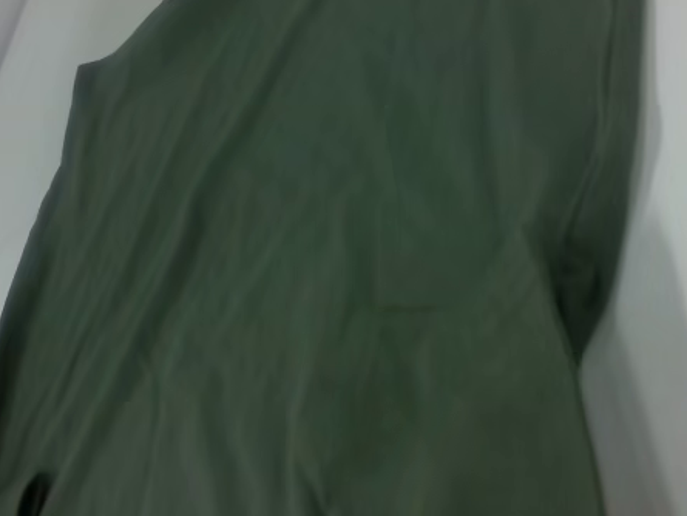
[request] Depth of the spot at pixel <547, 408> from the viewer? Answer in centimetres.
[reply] I'd estimate 26 cm.
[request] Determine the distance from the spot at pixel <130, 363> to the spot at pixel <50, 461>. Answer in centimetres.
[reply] It comes to 8 cm.
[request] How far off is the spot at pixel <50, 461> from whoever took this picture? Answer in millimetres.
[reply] Around 500 mm.
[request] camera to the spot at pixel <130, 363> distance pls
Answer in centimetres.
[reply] It's about 48 cm away.
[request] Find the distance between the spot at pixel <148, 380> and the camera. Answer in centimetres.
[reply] 45 cm from the camera.
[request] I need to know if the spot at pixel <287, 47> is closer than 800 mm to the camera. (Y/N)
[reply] Y
